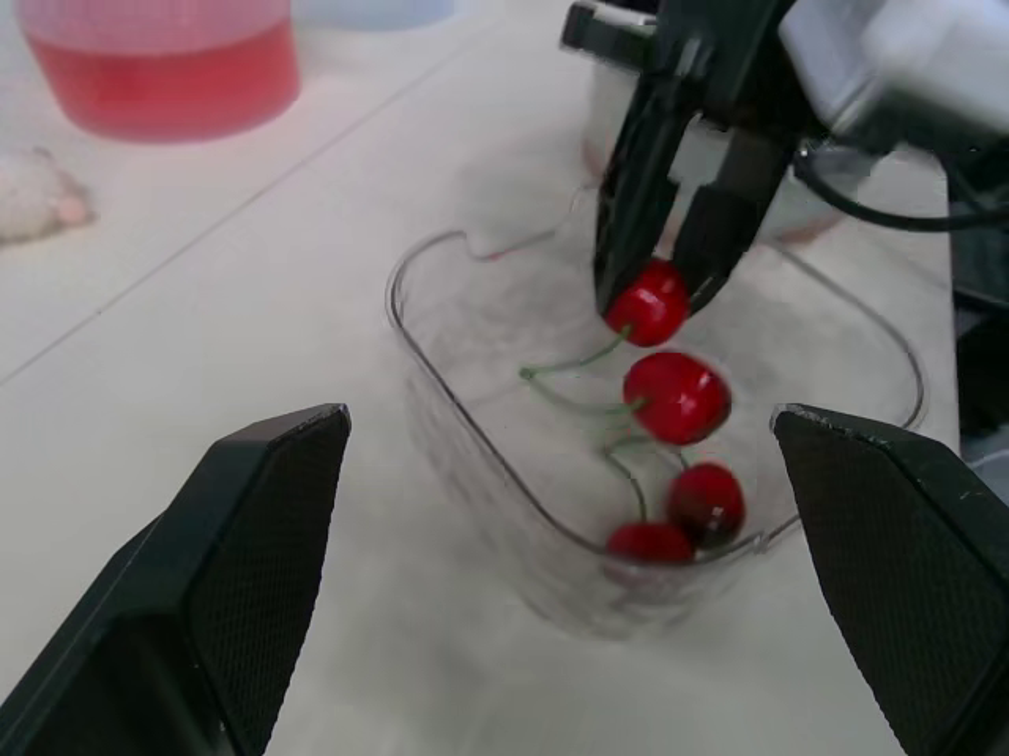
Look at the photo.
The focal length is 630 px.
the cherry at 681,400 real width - 3 cm.
